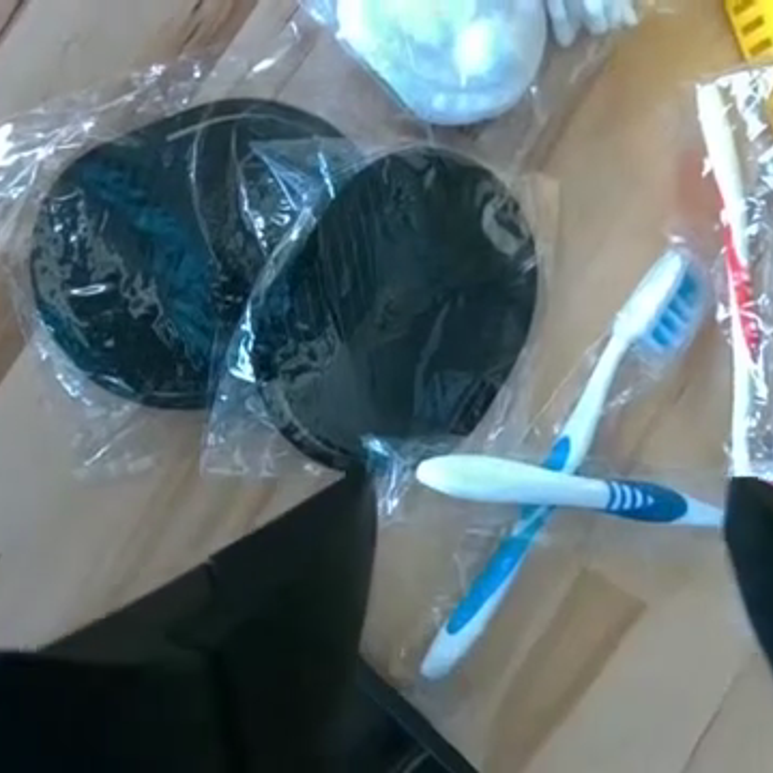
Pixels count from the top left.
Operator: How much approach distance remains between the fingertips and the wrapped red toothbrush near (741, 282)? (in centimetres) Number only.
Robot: 12.7
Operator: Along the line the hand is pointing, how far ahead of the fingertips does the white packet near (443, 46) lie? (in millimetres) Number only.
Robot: 117
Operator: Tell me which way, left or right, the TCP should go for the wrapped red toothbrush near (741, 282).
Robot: right
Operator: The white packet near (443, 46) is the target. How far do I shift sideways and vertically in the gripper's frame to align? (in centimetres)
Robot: 2.3 left, 8.0 up
